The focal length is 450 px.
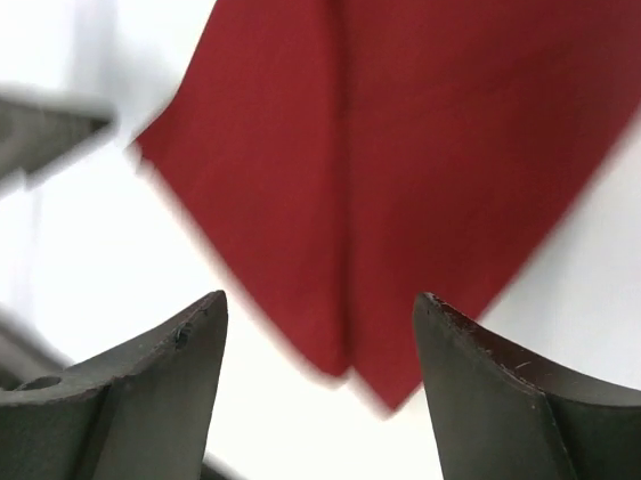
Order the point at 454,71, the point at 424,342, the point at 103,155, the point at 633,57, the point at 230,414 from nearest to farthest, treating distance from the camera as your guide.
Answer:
the point at 424,342, the point at 633,57, the point at 454,71, the point at 230,414, the point at 103,155

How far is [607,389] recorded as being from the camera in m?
0.07

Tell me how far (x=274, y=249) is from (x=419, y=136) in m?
0.11

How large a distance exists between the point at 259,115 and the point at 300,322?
0.421 ft

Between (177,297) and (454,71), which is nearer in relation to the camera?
(454,71)

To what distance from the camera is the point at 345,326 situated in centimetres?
25.6

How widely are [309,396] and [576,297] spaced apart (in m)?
0.16

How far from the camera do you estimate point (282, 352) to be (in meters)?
0.29

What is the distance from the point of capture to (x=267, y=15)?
26.8 cm

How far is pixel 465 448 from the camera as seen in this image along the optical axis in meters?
0.10

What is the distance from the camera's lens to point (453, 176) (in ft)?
0.72

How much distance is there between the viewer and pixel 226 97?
11.31 inches

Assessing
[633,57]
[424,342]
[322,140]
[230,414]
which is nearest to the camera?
[424,342]

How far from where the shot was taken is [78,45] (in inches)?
15.22

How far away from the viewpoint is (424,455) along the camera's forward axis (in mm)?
242

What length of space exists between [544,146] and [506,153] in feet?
0.05

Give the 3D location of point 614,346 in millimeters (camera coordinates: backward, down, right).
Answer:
(-192, 47, 129)

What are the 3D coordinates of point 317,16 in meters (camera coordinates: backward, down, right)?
(-0.250, -0.125, -0.002)

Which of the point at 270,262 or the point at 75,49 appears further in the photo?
the point at 75,49

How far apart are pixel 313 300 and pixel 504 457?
19.1 centimetres

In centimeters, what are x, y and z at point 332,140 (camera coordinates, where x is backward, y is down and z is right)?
(-25.1, -5.6, 0.7)

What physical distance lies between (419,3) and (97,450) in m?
0.23
